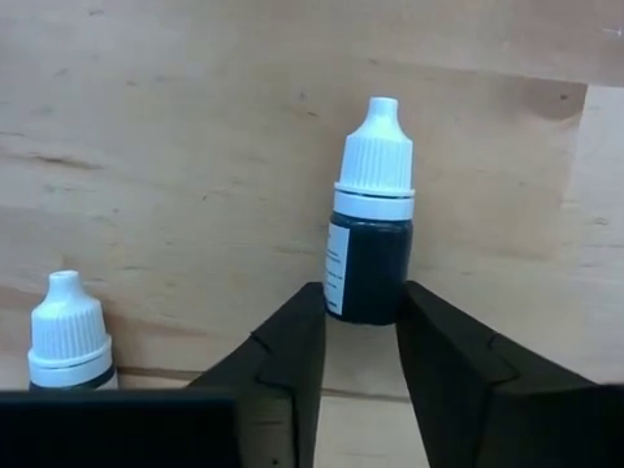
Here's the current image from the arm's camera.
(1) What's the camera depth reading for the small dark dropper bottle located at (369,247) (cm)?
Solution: 8.5 centimeters
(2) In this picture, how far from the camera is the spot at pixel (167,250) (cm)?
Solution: 10.5 centimeters
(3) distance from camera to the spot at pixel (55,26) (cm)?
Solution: 9.5 centimeters
